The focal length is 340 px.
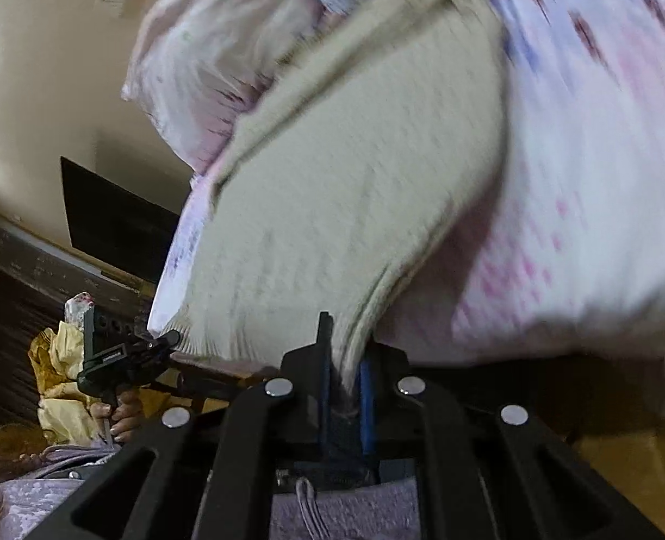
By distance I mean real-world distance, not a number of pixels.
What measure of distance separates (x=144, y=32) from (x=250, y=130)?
356 millimetres

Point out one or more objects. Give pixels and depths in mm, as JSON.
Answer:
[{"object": "dark screen", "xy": [118, 223], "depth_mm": 1213}]

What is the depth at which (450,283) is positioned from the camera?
13.6 centimetres

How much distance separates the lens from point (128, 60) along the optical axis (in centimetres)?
64.9

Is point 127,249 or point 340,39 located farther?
point 127,249

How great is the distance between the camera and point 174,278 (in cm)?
60.7

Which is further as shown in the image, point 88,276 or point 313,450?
point 88,276

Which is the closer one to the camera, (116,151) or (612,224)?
(612,224)

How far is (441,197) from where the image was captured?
0.131 m

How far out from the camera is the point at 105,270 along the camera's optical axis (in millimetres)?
2656

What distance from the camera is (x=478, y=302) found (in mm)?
127

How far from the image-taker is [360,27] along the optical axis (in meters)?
0.297

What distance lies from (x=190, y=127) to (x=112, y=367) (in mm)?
513

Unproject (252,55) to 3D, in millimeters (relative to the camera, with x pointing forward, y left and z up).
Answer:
(466, 139, 358)

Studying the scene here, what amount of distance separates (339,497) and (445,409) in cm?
23.4

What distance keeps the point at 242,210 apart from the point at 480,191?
29.2 centimetres

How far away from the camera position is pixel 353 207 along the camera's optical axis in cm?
18.3

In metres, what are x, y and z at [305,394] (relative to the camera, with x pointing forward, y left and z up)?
(0.082, 0.007, -0.032)
